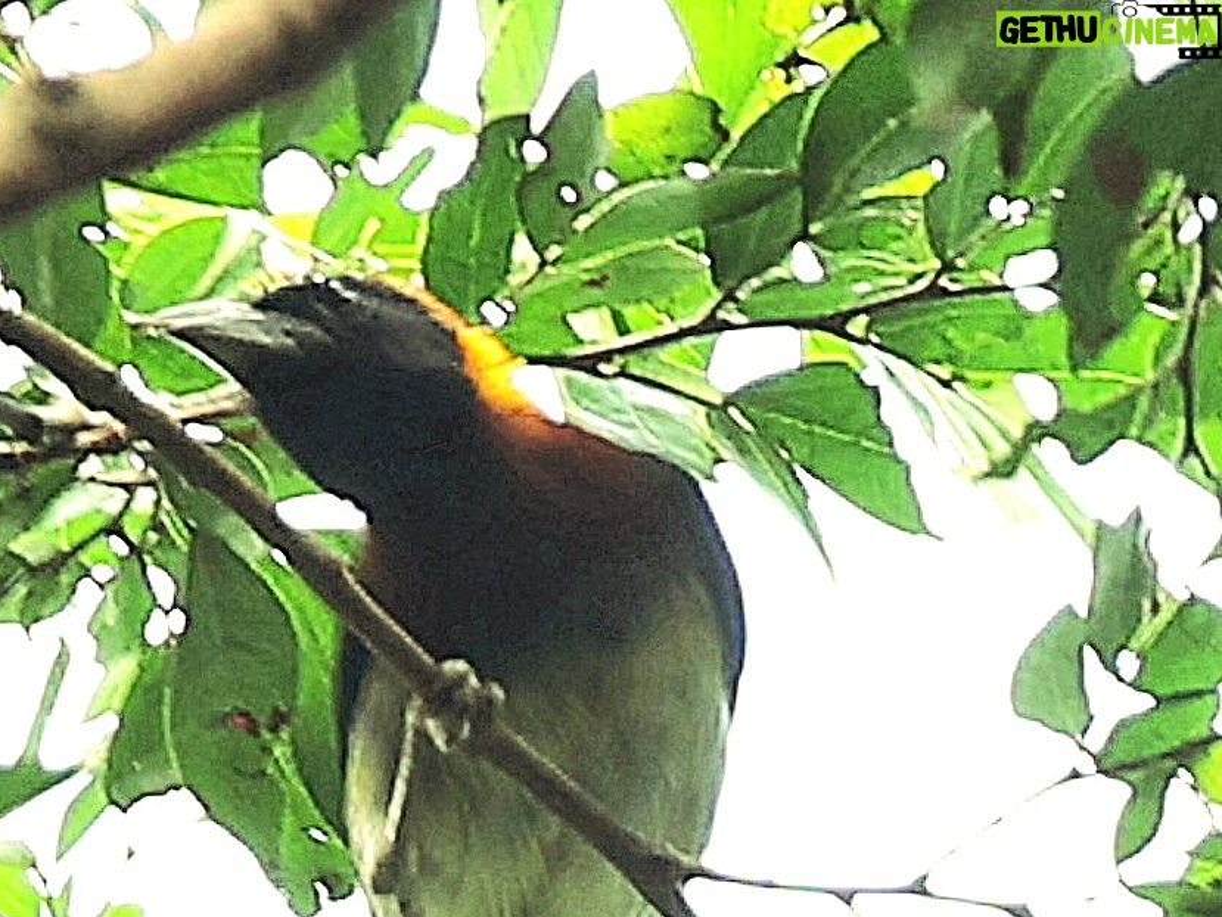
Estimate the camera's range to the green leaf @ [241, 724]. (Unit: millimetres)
386
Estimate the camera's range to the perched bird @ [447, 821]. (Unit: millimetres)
489
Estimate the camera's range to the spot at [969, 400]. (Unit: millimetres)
402
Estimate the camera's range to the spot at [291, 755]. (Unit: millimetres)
400
